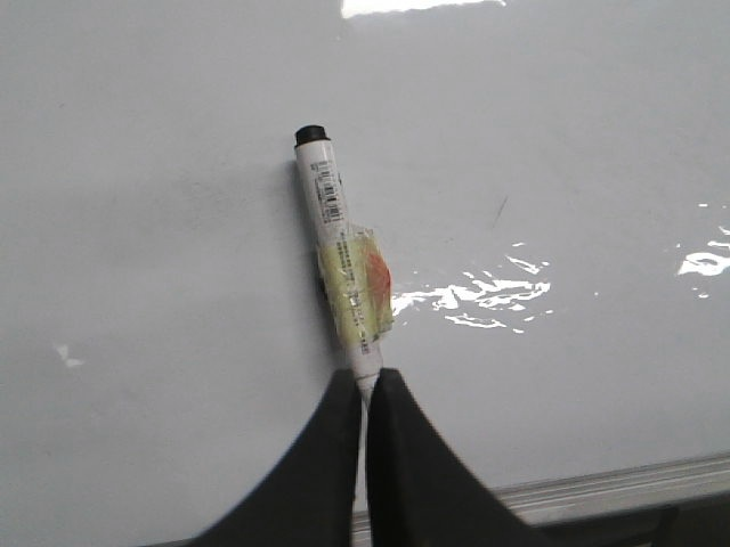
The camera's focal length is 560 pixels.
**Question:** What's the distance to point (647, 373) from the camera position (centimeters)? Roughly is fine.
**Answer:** 26 centimetres

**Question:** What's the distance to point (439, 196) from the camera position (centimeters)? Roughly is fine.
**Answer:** 26 centimetres

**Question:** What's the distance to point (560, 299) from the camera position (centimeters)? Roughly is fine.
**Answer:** 26 centimetres

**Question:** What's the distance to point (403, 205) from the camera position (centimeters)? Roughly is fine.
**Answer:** 26 centimetres

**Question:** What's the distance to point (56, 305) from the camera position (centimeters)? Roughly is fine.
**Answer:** 24 centimetres

